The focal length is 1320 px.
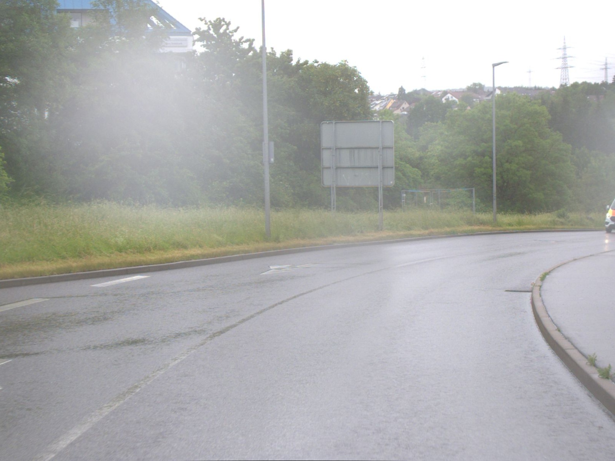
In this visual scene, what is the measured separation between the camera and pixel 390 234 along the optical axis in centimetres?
4696

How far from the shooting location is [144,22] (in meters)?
63.9

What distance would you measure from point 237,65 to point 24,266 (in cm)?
5008

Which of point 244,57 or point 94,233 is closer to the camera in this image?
point 94,233

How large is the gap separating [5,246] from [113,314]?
7.79 metres

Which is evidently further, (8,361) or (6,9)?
(6,9)

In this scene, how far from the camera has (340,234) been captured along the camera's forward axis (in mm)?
44598

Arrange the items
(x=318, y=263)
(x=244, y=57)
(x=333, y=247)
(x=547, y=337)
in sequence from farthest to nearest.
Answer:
(x=244, y=57) > (x=333, y=247) > (x=318, y=263) > (x=547, y=337)

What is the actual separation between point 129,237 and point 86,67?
27.1 metres

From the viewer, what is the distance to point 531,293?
24.4 meters

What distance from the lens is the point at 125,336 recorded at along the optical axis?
14924 mm

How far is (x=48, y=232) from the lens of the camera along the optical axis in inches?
1062

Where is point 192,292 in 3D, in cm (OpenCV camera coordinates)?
(-190, 102, 2167)

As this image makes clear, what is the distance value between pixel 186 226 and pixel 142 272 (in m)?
11.4

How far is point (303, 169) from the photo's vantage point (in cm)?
7513

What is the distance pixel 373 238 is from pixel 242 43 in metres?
30.7

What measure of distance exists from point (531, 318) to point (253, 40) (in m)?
55.6

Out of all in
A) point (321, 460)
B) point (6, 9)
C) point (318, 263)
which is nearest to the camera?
point (321, 460)

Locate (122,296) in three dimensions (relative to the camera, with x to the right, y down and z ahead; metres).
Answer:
(-2.86, 1.02, 20.26)

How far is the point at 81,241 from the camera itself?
26.8m

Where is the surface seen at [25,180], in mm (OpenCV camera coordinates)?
(-11646, -2041, 54330)

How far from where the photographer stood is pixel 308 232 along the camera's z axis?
41.9 meters

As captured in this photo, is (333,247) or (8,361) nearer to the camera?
(8,361)
